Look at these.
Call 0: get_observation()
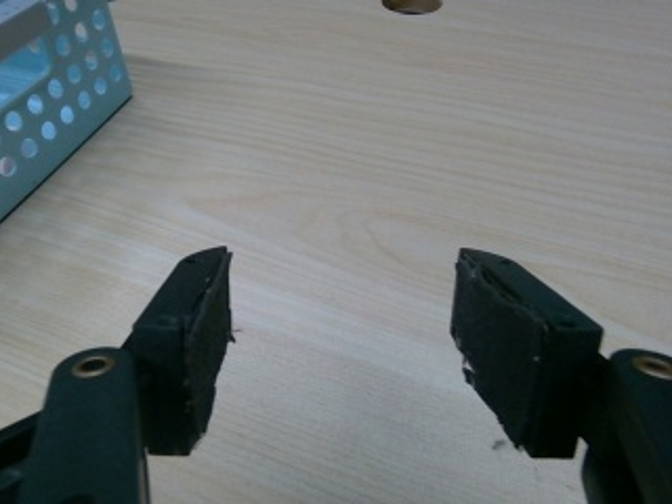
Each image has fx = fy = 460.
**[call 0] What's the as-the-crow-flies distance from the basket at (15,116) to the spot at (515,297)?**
Around 23.2 cm

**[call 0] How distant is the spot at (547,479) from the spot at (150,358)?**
Around 13.7 cm

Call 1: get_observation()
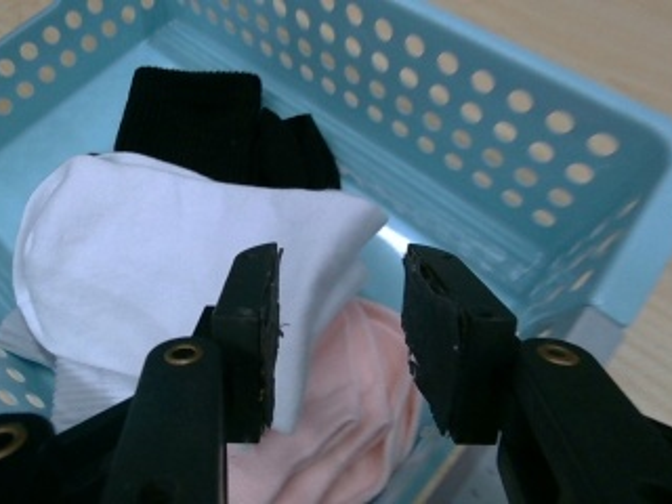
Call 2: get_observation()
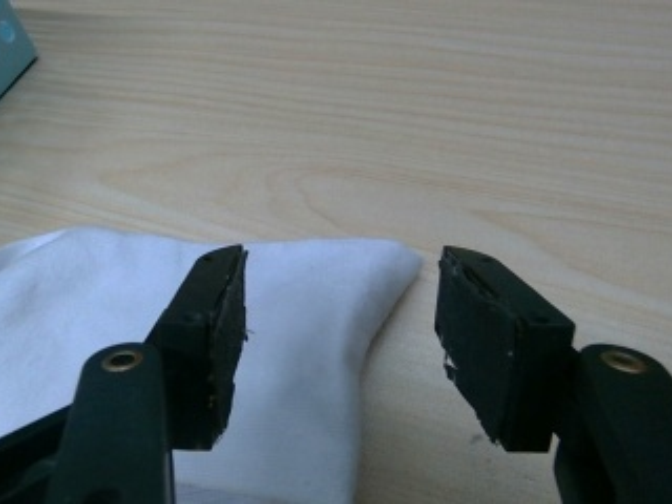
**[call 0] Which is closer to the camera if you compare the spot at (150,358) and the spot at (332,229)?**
The spot at (150,358)

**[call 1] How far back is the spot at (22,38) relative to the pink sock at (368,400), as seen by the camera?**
Around 6.0 cm

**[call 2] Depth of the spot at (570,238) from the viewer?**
Around 16.8 cm

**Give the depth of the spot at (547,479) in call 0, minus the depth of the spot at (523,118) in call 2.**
-5.4 cm

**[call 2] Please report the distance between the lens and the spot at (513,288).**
Around 8.1 cm

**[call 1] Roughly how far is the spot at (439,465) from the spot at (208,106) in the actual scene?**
Around 19.6 cm

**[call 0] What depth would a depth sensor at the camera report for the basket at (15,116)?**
Around 20.5 cm

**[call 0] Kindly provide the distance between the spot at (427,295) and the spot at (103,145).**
Around 19.8 cm

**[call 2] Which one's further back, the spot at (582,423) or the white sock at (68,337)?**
The white sock at (68,337)

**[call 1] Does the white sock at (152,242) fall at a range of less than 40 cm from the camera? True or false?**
True

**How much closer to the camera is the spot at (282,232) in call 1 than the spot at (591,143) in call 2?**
2.8 cm

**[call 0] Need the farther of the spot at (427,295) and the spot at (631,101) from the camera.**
The spot at (631,101)

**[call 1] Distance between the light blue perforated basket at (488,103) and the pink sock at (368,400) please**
Around 11.7 cm

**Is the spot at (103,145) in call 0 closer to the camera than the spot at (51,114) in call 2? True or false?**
False

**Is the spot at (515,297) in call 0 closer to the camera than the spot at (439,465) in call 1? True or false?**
True

